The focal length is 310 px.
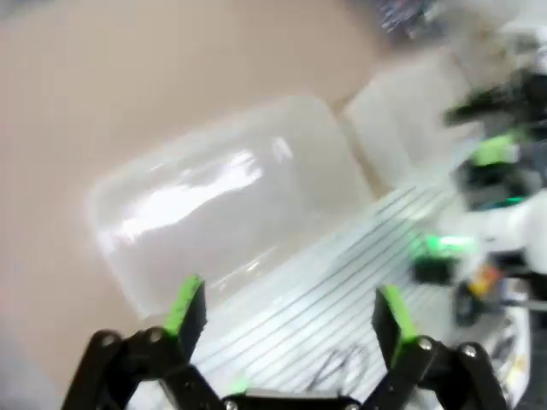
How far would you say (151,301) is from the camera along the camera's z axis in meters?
0.383

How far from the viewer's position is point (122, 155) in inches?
15.21

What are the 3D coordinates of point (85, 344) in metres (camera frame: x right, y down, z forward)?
(-0.256, 0.184, 0.338)

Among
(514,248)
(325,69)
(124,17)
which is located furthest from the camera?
(514,248)

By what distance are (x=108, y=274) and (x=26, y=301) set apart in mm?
133

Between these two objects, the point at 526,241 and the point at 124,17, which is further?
the point at 526,241

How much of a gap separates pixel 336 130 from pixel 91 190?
41.2 centimetres

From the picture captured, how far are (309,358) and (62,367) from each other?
49.2 cm

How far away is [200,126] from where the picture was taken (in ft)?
1.434

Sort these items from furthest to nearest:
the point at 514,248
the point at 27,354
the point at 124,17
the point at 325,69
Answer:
the point at 514,248, the point at 325,69, the point at 124,17, the point at 27,354

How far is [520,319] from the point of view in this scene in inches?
34.32

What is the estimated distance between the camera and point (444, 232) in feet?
2.560

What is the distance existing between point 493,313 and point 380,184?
717 mm

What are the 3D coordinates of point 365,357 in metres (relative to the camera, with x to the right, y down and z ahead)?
(0.225, 0.363, 0.678)

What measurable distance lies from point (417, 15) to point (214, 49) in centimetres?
59.6

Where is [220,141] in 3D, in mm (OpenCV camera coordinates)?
(-79, -101, 447)

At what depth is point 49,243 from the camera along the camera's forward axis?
33.3 cm

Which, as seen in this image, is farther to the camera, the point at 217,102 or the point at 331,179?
the point at 331,179

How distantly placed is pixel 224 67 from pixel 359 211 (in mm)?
340

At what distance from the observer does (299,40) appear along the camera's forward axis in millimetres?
536

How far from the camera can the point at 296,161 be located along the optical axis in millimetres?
496

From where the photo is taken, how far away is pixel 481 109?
11.17 inches
